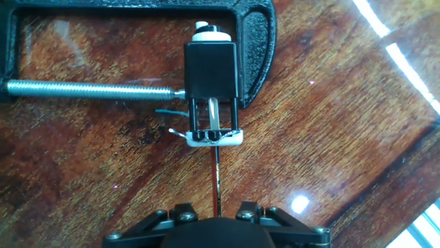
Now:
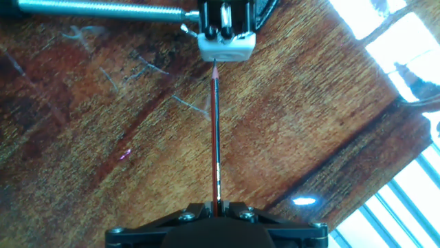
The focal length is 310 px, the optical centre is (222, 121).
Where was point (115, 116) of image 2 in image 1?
[105, 194]
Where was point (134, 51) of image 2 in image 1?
[124, 127]
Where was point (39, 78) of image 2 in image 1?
[29, 157]
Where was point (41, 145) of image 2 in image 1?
[32, 223]
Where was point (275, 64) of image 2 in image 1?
[264, 136]
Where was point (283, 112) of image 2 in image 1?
[274, 185]
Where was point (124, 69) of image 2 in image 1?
[113, 146]
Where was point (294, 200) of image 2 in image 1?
out of view
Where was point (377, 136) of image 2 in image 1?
[368, 207]
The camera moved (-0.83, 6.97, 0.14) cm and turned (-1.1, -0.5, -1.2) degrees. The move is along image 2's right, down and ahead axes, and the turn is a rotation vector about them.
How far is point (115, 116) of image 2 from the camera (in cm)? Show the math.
Match in image 1: (105, 194)
Lens distortion: small
With the camera's turn undone = (105, 194) rotated by (1.1, 0.5, 1.2) degrees = (107, 185)
Disparity in y = 185 - 116 = 69 px
Pixels from centre = 185 - 121 = 64 px
Depth = (focal length * move down - pixels from centre * move ahead) / disparity = (310 * 6.97 - 64 * 0.14) / 69 = (2160.7 - 8.96) / 69 = 2151.74 / 69 = 31.2 cm
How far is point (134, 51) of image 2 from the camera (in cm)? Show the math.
Match in image 1: (124, 127)
Lens distortion: small
With the camera's turn undone = (124, 127) rotated by (1.1, 0.5, 1.2) degrees = (127, 119)
Disparity in y = 119 - 51 = 68 px
Pixels from centre = 119 - 121 = -2 px
Depth = (focal length * move down - pixels from centre * move ahead) / disparity = (310 * 6.97 - (-2) * 0.14) / 68 = (2160.7 - (-0.28)) / 68 = 2160.98 / 68 = 31.8 cm
